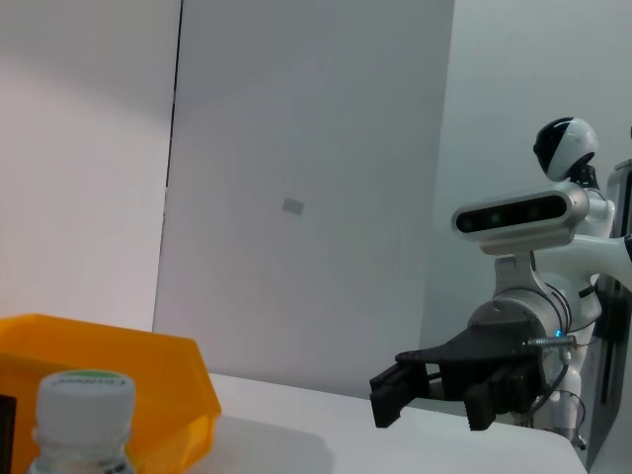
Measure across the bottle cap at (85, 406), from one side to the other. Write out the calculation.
Physical size ~ 2.6 cm
Opposite edges: (85, 370), (85, 444)
Size in pixels = 444 - 370 = 74 px
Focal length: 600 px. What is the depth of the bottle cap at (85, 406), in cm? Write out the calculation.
Depth = focal length * physical size / size in pixels = 600 * 2.6 / 74 = 21.1 cm
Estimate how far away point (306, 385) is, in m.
0.875
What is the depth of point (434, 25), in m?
0.843
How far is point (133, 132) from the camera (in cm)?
79.1
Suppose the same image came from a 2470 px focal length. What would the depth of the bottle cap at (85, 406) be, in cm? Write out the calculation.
Depth = focal length * physical size / size in pixels = 2470 * 2.6 / 74 = 86.8 cm
